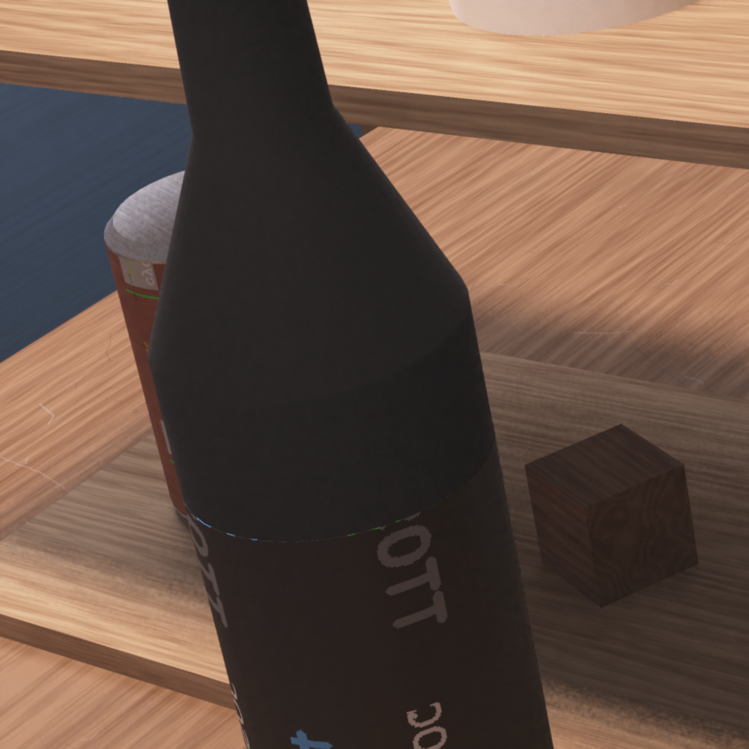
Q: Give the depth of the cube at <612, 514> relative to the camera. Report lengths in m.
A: 0.762 m
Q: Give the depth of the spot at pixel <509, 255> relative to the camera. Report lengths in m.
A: 1.039 m
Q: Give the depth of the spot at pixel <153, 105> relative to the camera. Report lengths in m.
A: 1.209 m
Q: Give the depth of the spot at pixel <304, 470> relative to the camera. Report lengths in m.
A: 0.554 m
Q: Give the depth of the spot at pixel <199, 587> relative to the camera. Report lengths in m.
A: 0.828 m
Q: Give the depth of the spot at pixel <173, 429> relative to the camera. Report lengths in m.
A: 0.572 m
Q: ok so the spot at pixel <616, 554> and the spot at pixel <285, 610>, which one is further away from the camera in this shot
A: The spot at pixel <616, 554>
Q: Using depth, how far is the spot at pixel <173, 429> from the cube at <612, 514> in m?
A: 0.226 m
